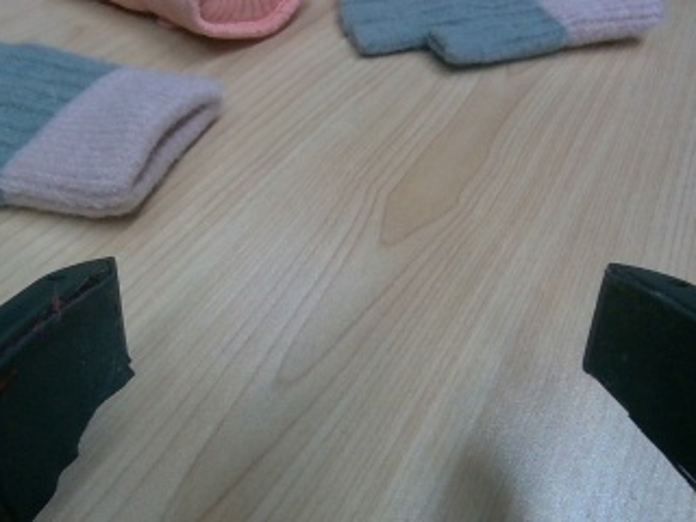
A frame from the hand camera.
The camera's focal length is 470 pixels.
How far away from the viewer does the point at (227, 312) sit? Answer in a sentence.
The point at (227, 312) lies at roughly 13.8 centimeters from the camera.
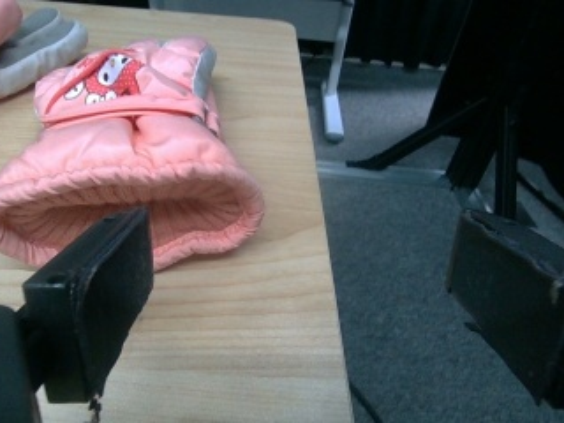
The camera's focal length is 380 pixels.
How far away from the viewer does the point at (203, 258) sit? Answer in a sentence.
The point at (203, 258) lies at roughly 16.4 centimeters from the camera.
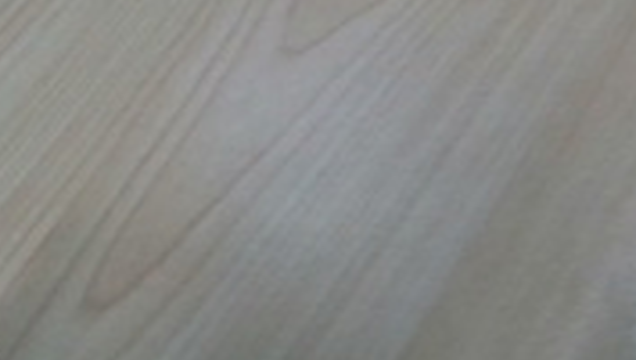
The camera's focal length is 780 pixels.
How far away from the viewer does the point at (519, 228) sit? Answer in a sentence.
The point at (519, 228) lies at roughly 12.4 centimeters from the camera.
